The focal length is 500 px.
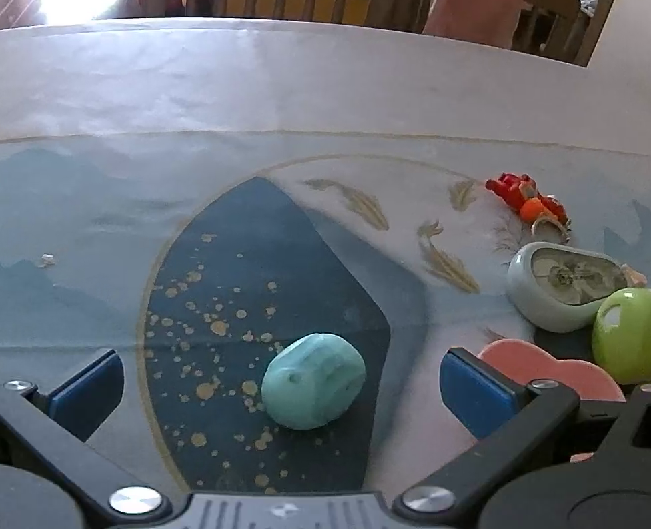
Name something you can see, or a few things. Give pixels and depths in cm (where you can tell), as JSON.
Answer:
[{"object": "pink heart-shaped bowl", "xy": [548, 370]}, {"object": "green-capped jar", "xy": [631, 335], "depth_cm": 18.7}, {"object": "pale green oval case", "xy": [559, 287], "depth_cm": 22.5}, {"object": "teal egg-shaped toy", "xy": [312, 381], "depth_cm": 16.3}]

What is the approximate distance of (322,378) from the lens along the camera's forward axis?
0.164 meters

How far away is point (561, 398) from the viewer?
9.1 cm

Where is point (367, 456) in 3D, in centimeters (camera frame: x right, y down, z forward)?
(1.6, 6.8, 16.8)

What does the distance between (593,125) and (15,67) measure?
483 millimetres

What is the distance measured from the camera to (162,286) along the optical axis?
200mm

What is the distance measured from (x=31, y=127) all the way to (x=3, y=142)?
0.82 inches

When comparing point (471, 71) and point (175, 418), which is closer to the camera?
point (175, 418)

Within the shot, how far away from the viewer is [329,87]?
0.338m

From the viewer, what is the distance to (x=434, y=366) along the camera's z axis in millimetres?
200

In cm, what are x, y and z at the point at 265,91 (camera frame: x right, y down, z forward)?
(-3.9, -11.4, 31.7)

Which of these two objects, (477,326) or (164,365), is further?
(477,326)

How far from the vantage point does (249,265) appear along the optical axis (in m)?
0.216

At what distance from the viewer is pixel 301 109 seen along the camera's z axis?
0.310 meters

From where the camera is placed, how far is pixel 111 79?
30.0 cm

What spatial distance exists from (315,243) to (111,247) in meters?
0.093

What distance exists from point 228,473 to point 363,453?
1.86 inches

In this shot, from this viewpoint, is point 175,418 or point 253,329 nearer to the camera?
point 175,418
